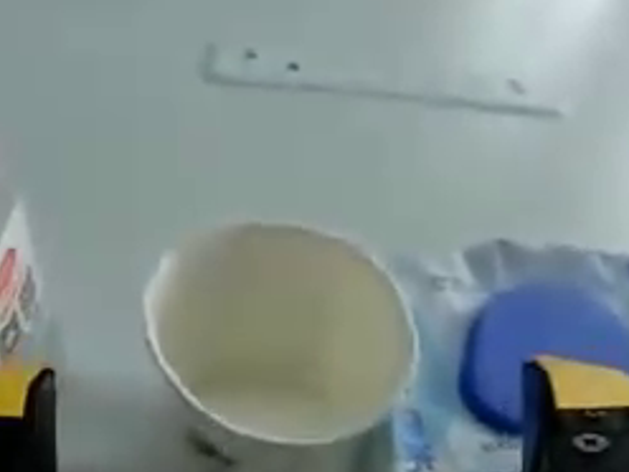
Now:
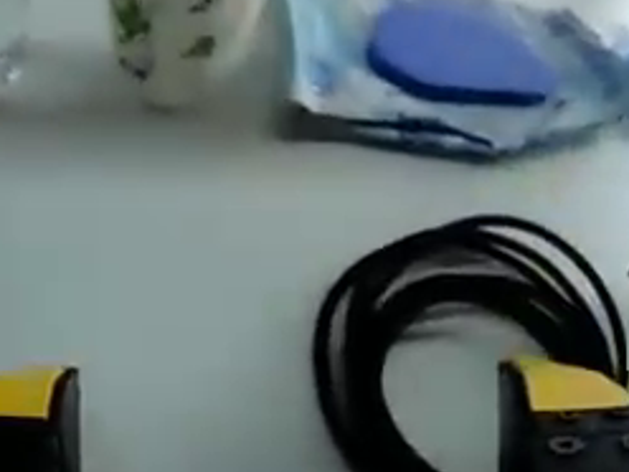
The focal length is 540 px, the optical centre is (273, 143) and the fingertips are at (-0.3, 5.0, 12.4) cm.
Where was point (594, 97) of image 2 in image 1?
out of view
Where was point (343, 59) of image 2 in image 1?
[440, 406]
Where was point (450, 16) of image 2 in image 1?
[540, 291]
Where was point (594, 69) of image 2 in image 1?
out of view
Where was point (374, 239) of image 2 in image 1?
out of view
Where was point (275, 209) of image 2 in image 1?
out of view
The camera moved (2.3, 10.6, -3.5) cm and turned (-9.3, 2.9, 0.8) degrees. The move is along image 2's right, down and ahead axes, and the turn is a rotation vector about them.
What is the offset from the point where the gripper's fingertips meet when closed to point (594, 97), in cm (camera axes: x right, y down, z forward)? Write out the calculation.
Match in image 1: out of view, so can't triangulate
Depth by eye ≈ 26.1 cm
Right of the camera ≈ 17.8 cm
Down from the camera ≈ -2.5 cm
From the fingertips = (right, down, depth) - fingertips = (17.8, -2.5, 26.1) - (-0.3, 5.0, 12.4) = (18.1, -7.5, 13.7) cm
Between the fingers? no
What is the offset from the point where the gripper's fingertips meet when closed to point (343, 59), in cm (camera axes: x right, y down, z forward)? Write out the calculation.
Match in image 1: (440, 406)
Lens distortion: too large to triangulate
Depth by eye ≈ 24.0 cm
Right of the camera = (x - centre x) * depth / focal length = (343 - 273) * 24.0 / 540 = 3.1 cm
Down from the camera = (y - centre y) * depth / focal length = (59 - 143) * 24.0 / 540 = -3.7 cm
From the fingertips = (right, down, depth) - fingertips = (3.1, -3.7, 24.0) - (-0.3, 5.0, 12.4) = (3.4, -8.7, 11.6) cm
Between the fingers? no
